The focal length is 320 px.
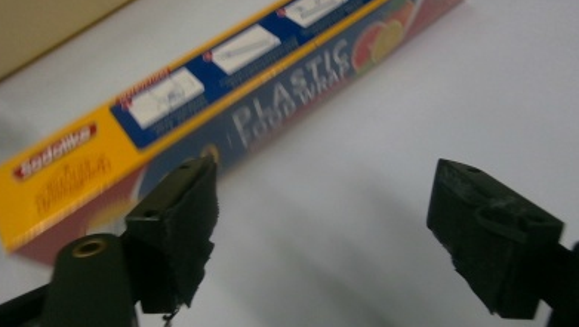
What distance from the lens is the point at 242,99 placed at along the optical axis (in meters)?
0.166

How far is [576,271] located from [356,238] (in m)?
0.113

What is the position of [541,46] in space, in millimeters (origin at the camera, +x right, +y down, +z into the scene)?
(185, -86, 233)

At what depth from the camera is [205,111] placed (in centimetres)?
16.0

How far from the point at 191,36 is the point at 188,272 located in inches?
10.25

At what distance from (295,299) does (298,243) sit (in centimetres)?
2.8

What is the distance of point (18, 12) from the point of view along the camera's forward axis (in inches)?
10.33

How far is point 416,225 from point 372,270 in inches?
1.36

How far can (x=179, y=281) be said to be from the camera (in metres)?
0.071

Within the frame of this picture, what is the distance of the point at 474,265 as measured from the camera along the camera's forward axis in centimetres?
7.8

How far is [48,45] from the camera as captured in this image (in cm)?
29.1

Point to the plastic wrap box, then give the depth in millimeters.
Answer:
[222,111], 162 millimeters

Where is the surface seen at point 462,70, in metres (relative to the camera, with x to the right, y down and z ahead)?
(0.124, -0.067, 0.228)

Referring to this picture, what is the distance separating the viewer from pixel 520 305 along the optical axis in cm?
7.0

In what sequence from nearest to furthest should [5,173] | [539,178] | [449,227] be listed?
[449,227] < [5,173] < [539,178]

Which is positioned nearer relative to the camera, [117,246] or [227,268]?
[117,246]

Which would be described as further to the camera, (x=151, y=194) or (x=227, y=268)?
(x=227, y=268)

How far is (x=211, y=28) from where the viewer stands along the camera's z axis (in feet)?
0.951
